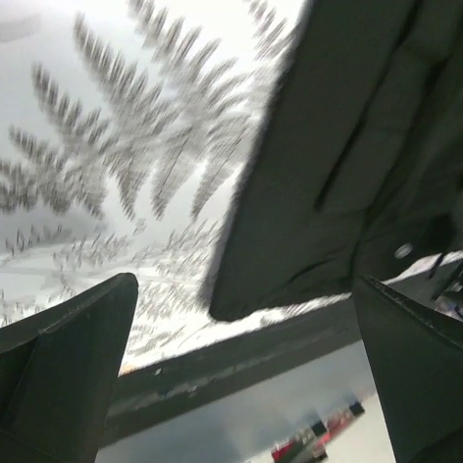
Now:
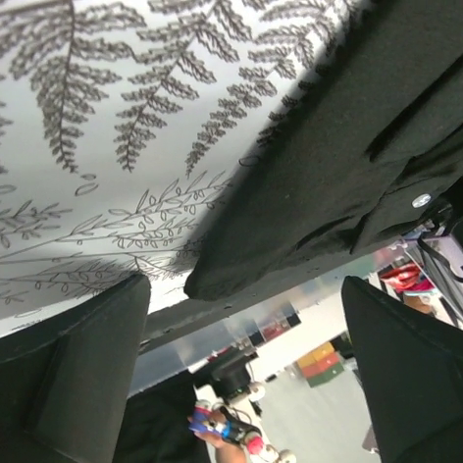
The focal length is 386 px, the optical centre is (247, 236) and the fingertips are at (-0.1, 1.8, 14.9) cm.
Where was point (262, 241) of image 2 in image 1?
[255, 271]
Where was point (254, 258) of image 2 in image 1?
[253, 287]
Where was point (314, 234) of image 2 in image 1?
[300, 271]
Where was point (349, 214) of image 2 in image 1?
[330, 257]
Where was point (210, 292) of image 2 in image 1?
[225, 312]
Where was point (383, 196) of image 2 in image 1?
[358, 244]
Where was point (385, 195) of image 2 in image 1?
[360, 243]
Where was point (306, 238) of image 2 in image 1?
[295, 274]
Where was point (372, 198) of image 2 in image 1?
[347, 245]
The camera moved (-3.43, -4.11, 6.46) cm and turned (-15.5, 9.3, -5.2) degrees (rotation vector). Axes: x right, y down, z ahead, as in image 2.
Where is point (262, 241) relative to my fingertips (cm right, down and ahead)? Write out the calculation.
In image 1: (255, 271)
Lens distortion: small
Without the rotation = (255, 271) rotated by (15.5, -9.3, 5.2) degrees = (193, 163)
Parallax in y = 163 - 241 = -78 px
Pixels from centre = 163 - 236 = -73 px
Depth = (focal length × move down - pixels from centre × move ahead) / parallax = (386 × (-4.11) - (-73) × 6.46) / (-78) = (-1586.46 - (-471.58)) / (-78) = -1114.88 / (-78) = 14.3 cm
Right of the camera = (x - centre x) × depth / focal length = (262 - 247) × 14.3 / 386 = 0.6 cm
Down from the camera = (y - centre y) × depth / focal length = (241 - 236) × 14.3 / 386 = 0.2 cm
From the fingertips = (right, down, depth) - fingertips = (0.6, 0.2, 14.3) - (-0.1, 1.8, 14.9) = (0.7, -1.6, -0.6) cm
Between the fingers? maybe
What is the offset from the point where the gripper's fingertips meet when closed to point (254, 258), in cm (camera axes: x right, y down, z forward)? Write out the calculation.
In image 1: (253, 287)
Lens distortion: small
Without the rotation = (253, 287) rotated by (15.5, -9.3, 5.2) degrees = (190, 179)
Parallax in y = 179 - 258 = -79 px
Pixels from centre = 179 - 236 = -57 px
Depth = (focal length × move down - pixels from centre × move ahead) / parallax = (386 × (-4.11) - (-57) × 6.46) / (-79) = (-1586.46 - (-368.22)) / (-79) = -1218.24 / (-79) = 15.4 cm
Right of the camera = (x - centre x) × depth / focal length = (254 - 247) × 15.4 / 386 = 0.3 cm
Down from the camera = (y - centre y) × depth / focal length = (258 - 236) × 15.4 / 386 = 0.9 cm
From the fingertips = (right, down, depth) - fingertips = (0.3, 0.9, 15.4) - (-0.1, 1.8, 14.9) = (0.4, -0.9, 0.5) cm
Between the fingers? maybe
